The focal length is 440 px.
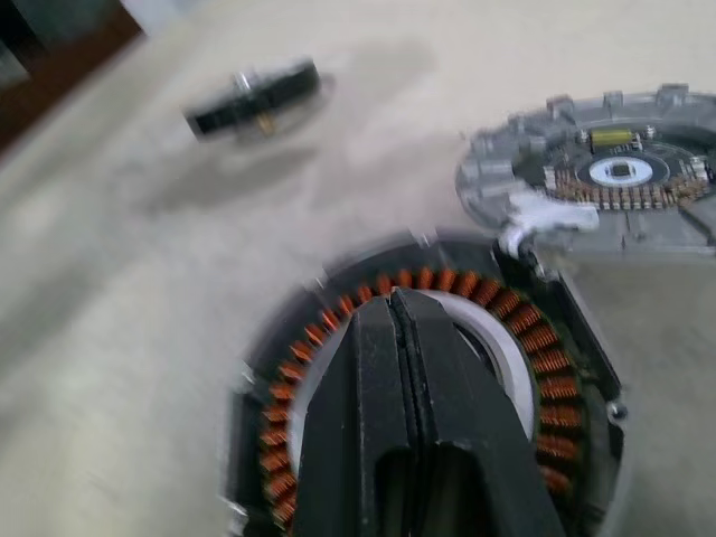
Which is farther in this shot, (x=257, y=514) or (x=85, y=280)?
(x=85, y=280)

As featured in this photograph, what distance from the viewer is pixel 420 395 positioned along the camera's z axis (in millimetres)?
64

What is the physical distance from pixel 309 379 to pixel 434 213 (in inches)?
3.27

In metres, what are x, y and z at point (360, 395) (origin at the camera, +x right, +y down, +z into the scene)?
(0.001, 0.018, 0.063)

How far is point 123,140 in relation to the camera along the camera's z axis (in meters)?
0.394

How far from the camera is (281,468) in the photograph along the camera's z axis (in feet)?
0.350

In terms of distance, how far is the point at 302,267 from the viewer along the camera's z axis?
7.10 inches

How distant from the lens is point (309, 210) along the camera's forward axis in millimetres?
203

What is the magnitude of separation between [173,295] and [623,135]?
192 mm

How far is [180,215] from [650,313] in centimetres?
23.3

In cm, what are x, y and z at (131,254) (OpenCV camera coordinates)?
(-12.9, -1.0, 25.1)

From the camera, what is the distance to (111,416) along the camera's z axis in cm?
17.4

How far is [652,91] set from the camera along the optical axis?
6.09 inches

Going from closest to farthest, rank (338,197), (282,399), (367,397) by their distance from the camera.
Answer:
(367,397)
(282,399)
(338,197)

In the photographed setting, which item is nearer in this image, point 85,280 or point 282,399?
point 282,399

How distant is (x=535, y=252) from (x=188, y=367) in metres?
0.135

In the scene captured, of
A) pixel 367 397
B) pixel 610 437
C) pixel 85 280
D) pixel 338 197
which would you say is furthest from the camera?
pixel 85 280

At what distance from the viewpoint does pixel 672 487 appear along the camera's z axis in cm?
8.9

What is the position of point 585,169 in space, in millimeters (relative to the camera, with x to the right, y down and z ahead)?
(69, -31, 131)

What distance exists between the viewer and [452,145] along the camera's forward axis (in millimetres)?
187

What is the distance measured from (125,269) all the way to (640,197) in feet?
0.791

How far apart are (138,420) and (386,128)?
6.68 inches

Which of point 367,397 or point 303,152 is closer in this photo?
point 367,397
